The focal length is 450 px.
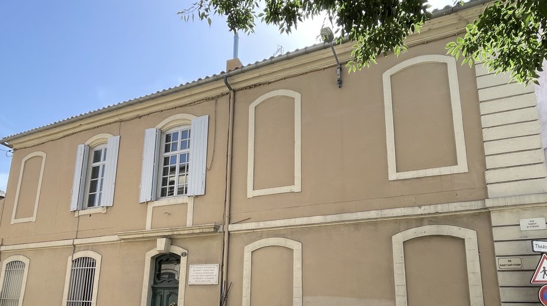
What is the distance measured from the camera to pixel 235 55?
13.5 meters

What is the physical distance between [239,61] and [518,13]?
813 centimetres

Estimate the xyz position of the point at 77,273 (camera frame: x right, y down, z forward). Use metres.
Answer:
(-5.57, 3.43, 12.86)

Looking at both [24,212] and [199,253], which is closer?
[199,253]

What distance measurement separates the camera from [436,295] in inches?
320

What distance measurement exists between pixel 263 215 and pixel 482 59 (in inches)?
217

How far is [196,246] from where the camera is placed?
1099 centimetres

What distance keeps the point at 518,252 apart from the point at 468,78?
136 inches

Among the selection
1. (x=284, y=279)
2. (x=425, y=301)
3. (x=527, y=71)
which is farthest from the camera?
(x=284, y=279)

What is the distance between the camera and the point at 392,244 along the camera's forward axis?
8684 mm

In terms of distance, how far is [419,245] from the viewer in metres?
8.53

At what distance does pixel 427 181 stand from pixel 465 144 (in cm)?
99

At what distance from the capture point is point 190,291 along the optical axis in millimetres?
10687

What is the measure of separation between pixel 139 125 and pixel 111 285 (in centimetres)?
454

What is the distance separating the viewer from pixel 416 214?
28.2 ft

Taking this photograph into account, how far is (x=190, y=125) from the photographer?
12.5 metres

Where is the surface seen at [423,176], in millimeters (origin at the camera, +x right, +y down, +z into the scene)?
(2927, 468, 8778)

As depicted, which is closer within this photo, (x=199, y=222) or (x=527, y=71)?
(x=527, y=71)

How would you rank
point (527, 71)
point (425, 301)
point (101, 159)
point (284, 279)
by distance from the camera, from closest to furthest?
1. point (527, 71)
2. point (425, 301)
3. point (284, 279)
4. point (101, 159)

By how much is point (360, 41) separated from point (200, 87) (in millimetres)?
6456

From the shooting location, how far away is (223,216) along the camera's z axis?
10.8 metres

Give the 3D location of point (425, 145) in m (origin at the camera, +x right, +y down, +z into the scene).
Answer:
(3.03, -0.15, 8.98)

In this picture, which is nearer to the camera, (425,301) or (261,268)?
(425,301)
